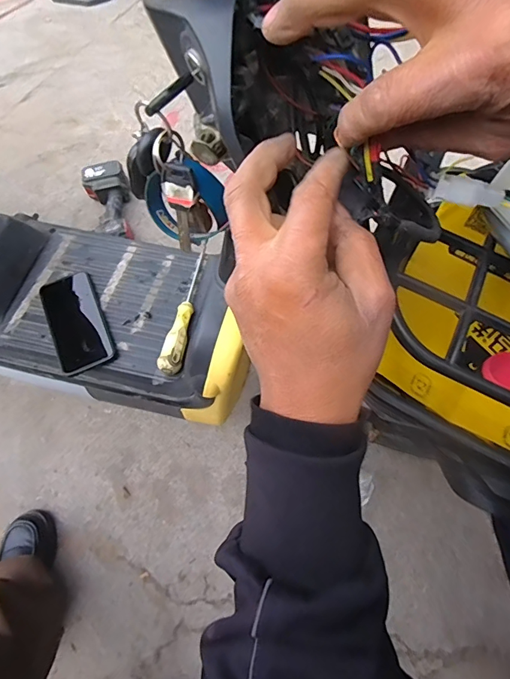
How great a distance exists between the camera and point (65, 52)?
4.794 feet

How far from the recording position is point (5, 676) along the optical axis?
0.489 metres

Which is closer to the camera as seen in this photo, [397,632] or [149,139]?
[149,139]

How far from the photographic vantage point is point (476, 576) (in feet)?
2.508

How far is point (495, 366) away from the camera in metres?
0.432

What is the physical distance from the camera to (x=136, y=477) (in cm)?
85.4

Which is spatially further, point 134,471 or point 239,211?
point 134,471

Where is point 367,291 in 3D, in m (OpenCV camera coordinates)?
(0.056, -0.024, 0.214)

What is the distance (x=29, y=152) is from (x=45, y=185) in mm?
165

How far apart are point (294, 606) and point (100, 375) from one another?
1.597 ft

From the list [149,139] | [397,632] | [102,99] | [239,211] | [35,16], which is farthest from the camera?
[35,16]

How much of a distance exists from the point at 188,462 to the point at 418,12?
2.671ft

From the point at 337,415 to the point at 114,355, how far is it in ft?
1.498

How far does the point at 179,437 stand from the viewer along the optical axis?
88.2 centimetres

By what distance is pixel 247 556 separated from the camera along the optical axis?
24.5 cm

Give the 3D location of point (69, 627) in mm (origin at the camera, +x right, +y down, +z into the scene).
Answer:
(-315, 490, 728)

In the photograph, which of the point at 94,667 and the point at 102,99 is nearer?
the point at 94,667

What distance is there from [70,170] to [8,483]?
0.852 metres

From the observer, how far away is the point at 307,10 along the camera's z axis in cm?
17.4

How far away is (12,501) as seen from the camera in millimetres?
848

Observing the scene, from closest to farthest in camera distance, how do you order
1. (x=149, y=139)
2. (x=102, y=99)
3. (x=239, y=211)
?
1. (x=239, y=211)
2. (x=149, y=139)
3. (x=102, y=99)

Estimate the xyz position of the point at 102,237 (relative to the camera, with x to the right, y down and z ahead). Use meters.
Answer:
(-0.251, -0.167, 0.702)

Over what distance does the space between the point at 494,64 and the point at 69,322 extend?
59.6cm
